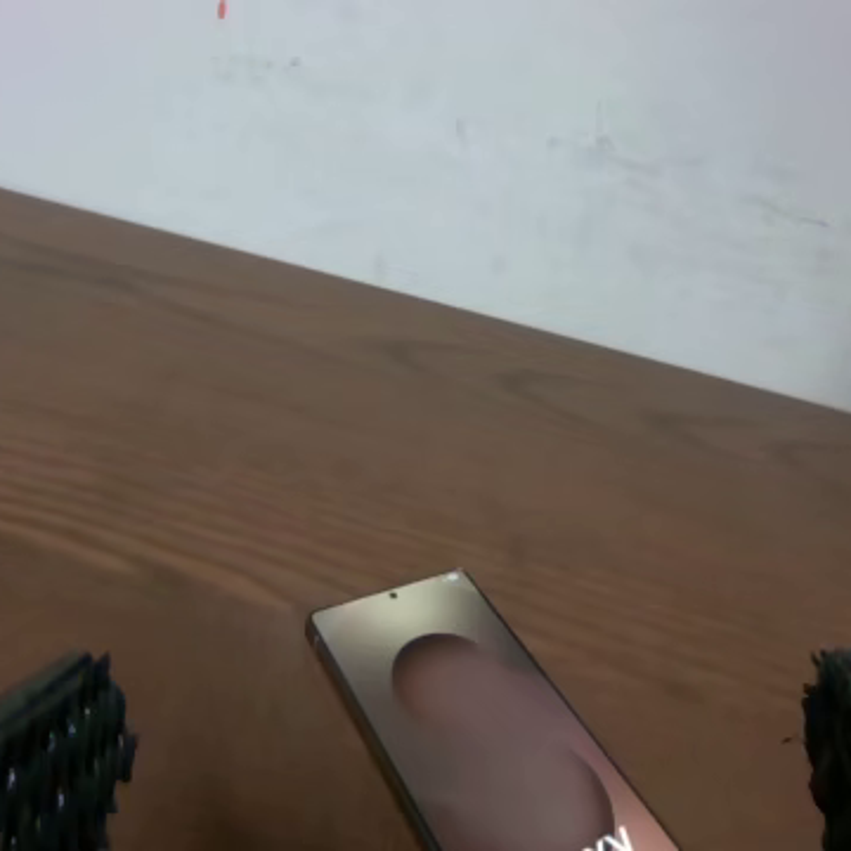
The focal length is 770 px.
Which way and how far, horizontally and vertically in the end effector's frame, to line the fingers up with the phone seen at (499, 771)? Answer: Right: 1.4 centimeters; down: 15.2 centimeters
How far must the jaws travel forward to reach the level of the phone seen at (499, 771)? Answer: 11.5 centimeters
